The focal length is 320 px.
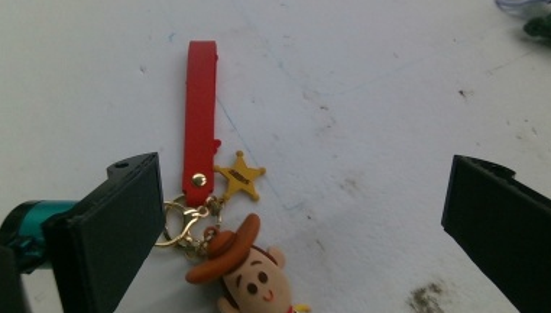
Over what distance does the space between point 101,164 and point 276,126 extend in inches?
4.03

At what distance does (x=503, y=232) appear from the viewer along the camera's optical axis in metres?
0.077

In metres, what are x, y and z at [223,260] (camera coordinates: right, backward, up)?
(-0.022, -0.132, -0.043)

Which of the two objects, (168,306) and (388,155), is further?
(388,155)

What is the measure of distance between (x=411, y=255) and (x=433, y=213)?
0.103 feet

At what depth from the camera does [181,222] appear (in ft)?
0.530

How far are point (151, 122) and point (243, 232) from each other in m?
0.092

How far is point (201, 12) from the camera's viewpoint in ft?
0.759

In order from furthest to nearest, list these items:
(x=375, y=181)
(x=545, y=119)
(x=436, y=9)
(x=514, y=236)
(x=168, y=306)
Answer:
(x=436, y=9) > (x=545, y=119) > (x=375, y=181) > (x=168, y=306) > (x=514, y=236)

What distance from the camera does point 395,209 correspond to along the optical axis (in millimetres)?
187

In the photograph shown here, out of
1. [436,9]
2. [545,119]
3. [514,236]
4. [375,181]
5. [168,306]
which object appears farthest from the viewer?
[436,9]

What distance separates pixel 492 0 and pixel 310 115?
246 mm

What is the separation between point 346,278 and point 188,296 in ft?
0.262

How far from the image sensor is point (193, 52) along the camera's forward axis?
0.195 metres

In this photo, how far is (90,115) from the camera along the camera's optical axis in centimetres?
18.1

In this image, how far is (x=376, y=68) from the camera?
23.5 cm

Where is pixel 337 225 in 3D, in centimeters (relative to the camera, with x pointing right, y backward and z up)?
(3.5, -17.7, -3.8)

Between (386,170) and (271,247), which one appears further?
(386,170)

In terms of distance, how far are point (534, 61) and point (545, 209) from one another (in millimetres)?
281

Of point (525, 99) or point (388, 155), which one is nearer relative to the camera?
point (388, 155)

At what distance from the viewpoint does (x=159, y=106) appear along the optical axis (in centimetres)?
19.1

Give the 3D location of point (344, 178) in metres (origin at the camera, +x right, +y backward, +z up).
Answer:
(0.042, -0.190, -0.014)

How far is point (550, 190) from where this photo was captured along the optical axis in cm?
21.3
